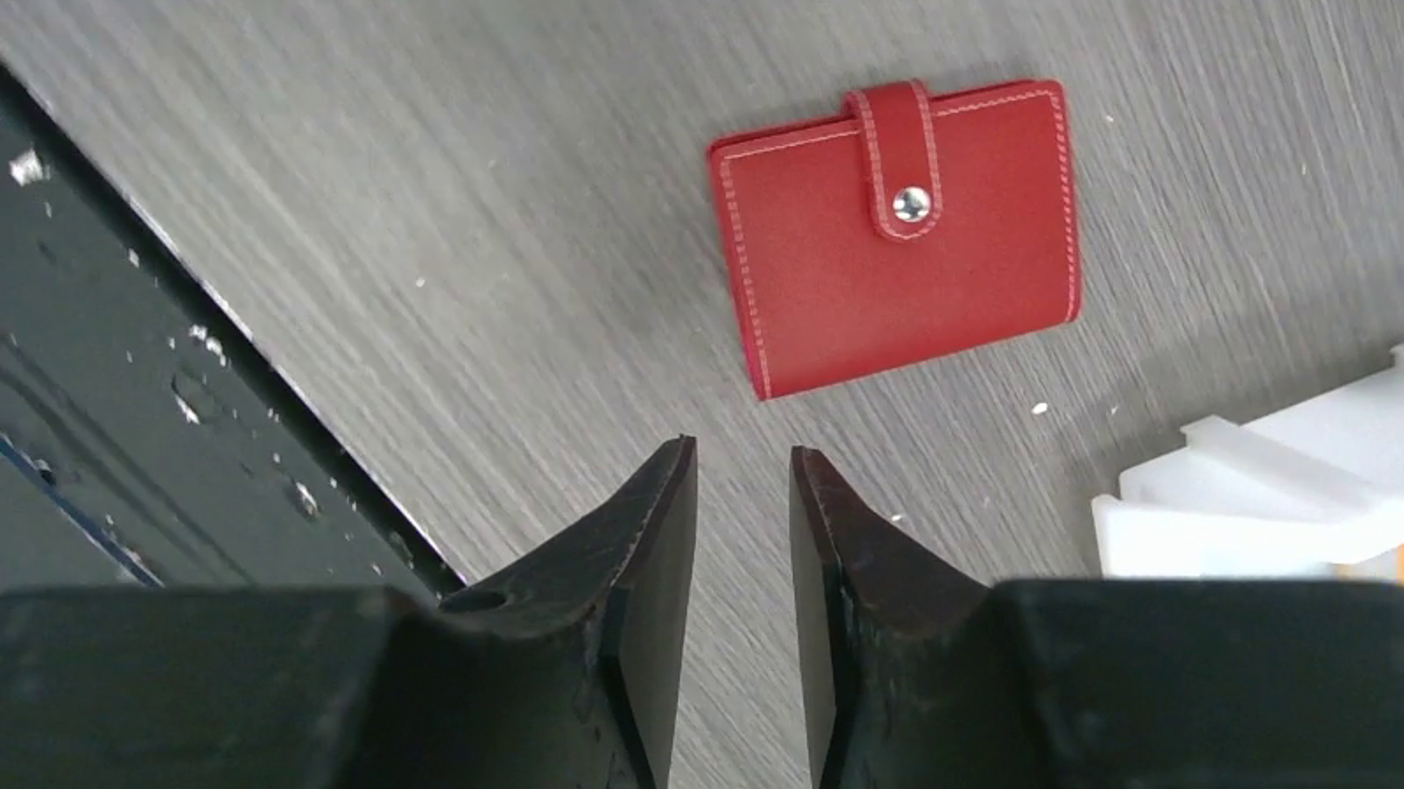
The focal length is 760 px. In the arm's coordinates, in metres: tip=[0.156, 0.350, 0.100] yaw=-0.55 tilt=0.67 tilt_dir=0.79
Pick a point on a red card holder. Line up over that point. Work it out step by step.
Red card holder: pixel (894, 205)
Spot straight below the gripper: (691, 363)
Offset right in the picture ~ 0.055 m
Offset up in the picture ~ 0.048 m
Picture right, in the arm's axes = (cos(yaw), sin(yaw)) = (cos(-0.55), sin(-0.55)) = (0.853, -0.523)
Picture up, in the arm's axes = (-sin(yaw), cos(yaw)) = (0.523, 0.853)
Move = offset right * picture right + offset up * picture up = 0.055 * (0.853, -0.523) + 0.048 * (0.523, 0.853) = (0.072, 0.012) m
Target = tip + move = (0.156, 0.350) + (0.072, 0.012) = (0.228, 0.362) m
Distance to move = sqrt(0.072**2 + 0.012**2) = 0.073 m
Lined up already (within 0.02 m)? 0.073 >= 0.02, so no
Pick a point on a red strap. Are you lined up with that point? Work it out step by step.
Red strap: pixel (888, 108)
Spot straight below the gripper: (691, 363)
Offset right in the picture ~ 0.053 m
Offset up in the picture ~ 0.074 m
Picture right, in the arm's axes = (cos(yaw), sin(yaw)) = (cos(-0.55), sin(-0.55)) = (0.853, -0.523)
Picture up, in the arm's axes = (-sin(yaw), cos(yaw)) = (0.523, 0.853)
Move = offset right * picture right + offset up * picture up = 0.053 * (0.853, -0.523) + 0.074 * (0.523, 0.853) = (0.084, 0.035) m
Target = tip + move = (0.156, 0.350) + (0.084, 0.035) = (0.240, 0.385) m
Distance to move = sqrt(0.084**2 + 0.035**2) = 0.091 m
Lined up (within 0.02 m)? 0.091 >= 0.02, so no
